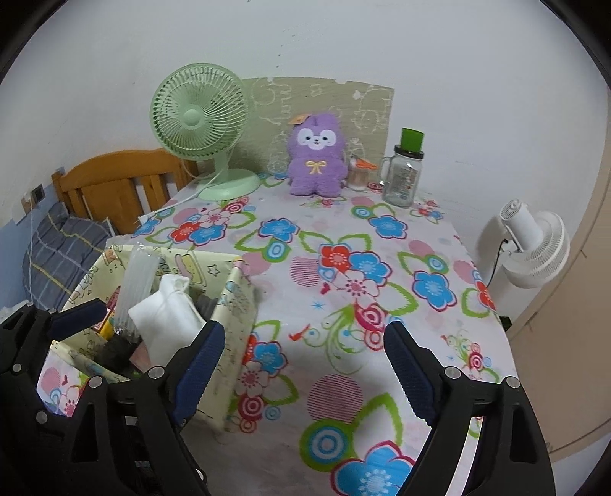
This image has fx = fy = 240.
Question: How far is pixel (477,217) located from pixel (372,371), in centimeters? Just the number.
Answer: 73

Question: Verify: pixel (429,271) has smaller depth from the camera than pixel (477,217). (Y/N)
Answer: Y

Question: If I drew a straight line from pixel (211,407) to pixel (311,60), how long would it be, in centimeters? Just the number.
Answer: 69

